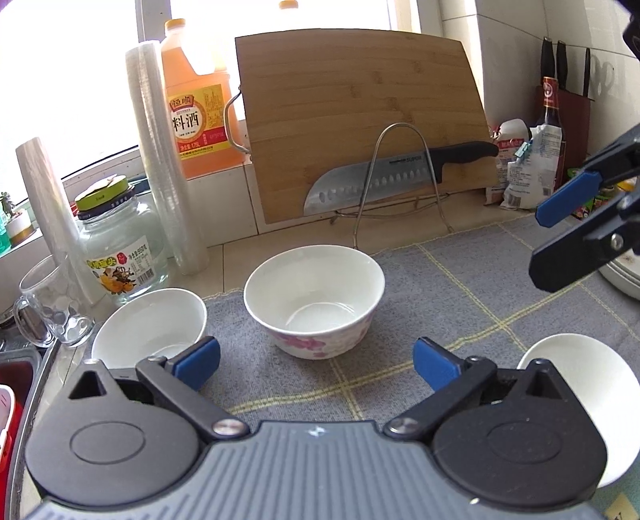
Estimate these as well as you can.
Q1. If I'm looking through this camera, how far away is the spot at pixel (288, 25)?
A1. 0.359m

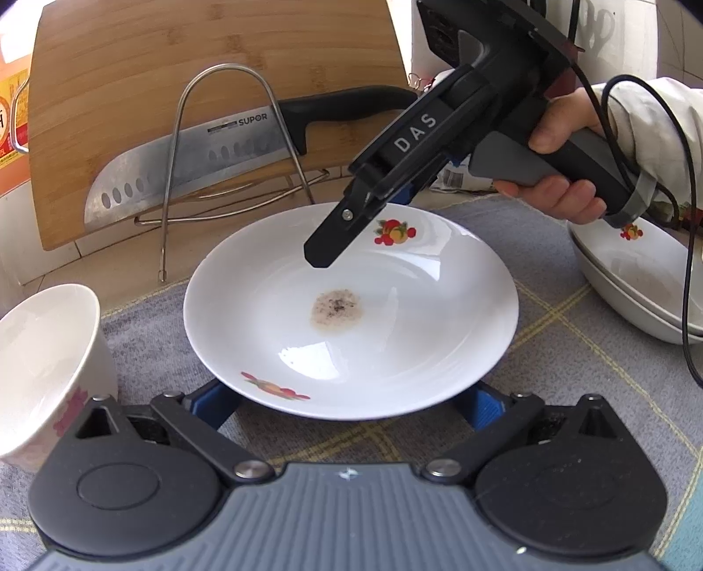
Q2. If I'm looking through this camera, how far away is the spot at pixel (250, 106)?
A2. 0.218m

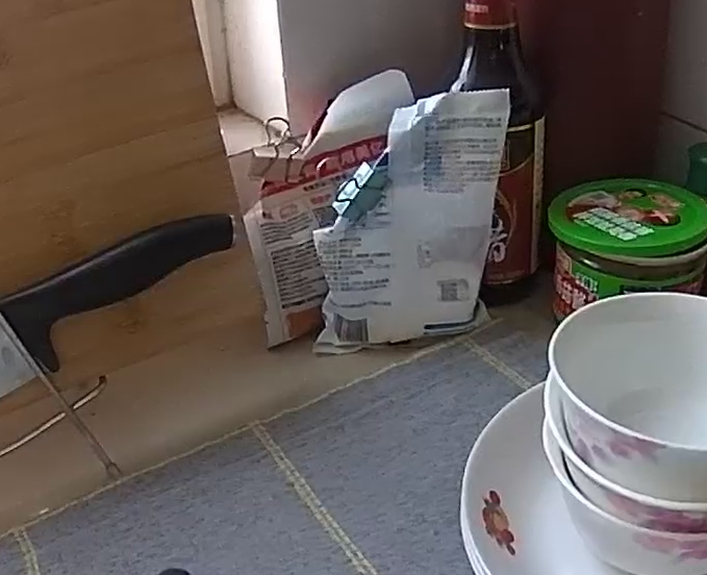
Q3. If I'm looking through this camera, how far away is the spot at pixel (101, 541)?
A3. 0.374m

